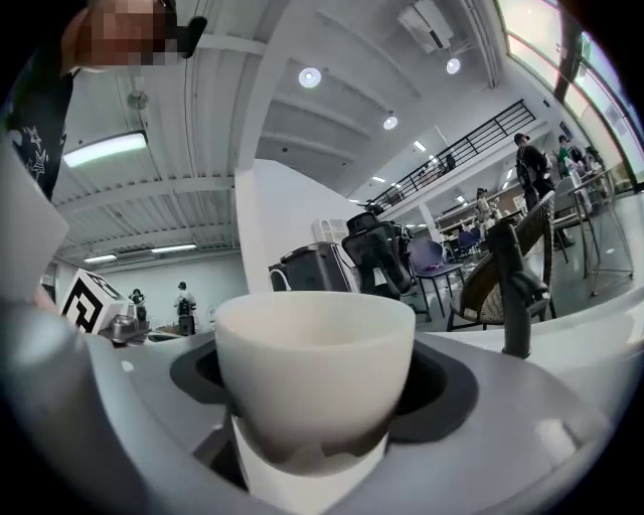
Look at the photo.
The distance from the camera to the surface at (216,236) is 374cm.
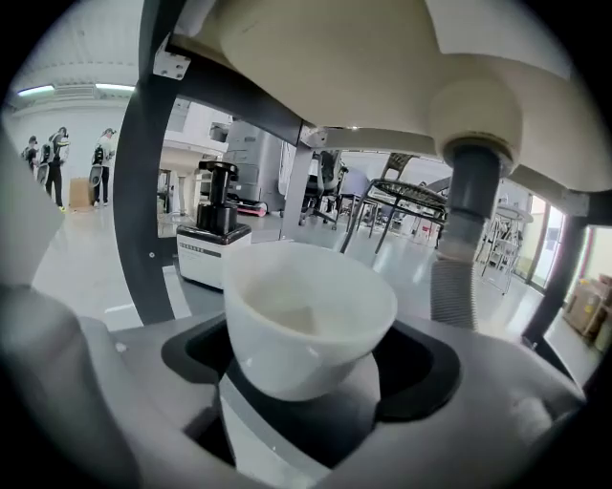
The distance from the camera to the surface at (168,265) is 17cm.
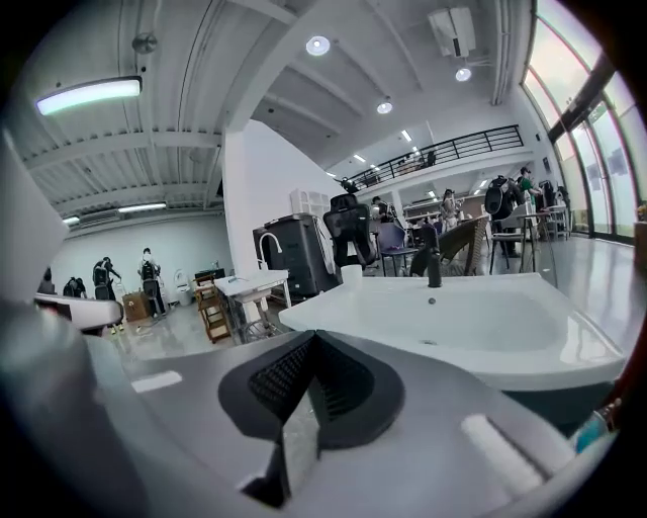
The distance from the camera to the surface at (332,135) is 609cm.
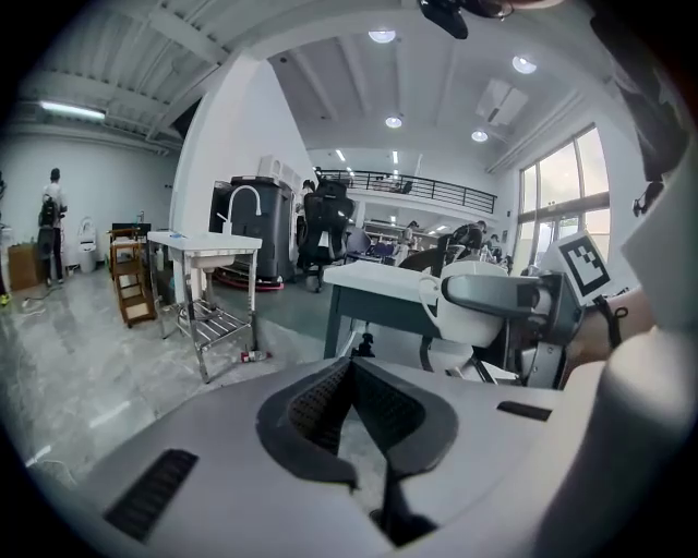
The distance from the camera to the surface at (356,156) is 625cm.
